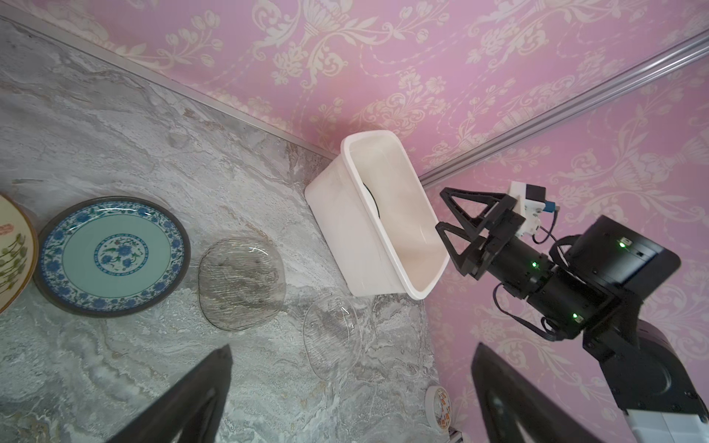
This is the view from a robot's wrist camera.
Prompt: the white plastic bin, width
Give it in centimetres.
Response: From the image, the width of the white plastic bin is estimated at 27.1 cm.

